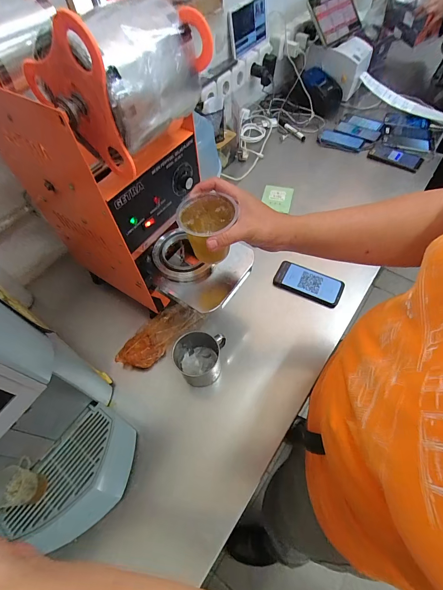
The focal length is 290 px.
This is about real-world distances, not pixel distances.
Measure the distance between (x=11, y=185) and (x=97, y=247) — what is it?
10.78 inches

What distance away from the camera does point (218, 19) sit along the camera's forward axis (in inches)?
33.51

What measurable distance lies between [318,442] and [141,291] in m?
0.424

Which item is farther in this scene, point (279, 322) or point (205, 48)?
point (279, 322)

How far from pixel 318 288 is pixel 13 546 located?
68.0 cm

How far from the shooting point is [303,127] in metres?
1.096

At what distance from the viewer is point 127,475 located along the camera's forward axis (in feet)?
1.754

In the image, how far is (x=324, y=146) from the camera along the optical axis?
1043 mm

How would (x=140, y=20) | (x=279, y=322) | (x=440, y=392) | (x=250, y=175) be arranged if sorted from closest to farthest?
(x=440, y=392)
(x=140, y=20)
(x=279, y=322)
(x=250, y=175)

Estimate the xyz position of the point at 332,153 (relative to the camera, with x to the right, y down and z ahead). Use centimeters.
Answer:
(39.1, -50.0, 102.7)

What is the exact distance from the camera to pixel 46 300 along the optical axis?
2.804 feet

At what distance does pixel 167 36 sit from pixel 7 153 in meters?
0.326

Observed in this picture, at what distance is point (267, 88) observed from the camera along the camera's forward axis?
3.789 ft

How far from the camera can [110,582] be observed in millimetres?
263

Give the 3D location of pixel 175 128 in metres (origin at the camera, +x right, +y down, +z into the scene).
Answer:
(-0.074, -0.266, 0.464)

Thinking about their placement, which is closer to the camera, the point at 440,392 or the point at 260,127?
the point at 440,392

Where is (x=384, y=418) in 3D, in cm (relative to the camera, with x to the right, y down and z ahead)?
(14.5, 11.0, 25.9)

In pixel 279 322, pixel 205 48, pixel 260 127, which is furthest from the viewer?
pixel 260 127

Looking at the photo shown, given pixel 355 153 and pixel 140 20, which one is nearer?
pixel 140 20

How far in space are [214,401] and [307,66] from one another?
1.292 m

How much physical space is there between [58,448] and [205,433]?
0.412 meters

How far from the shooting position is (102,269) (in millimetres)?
653

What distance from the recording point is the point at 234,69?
0.976m
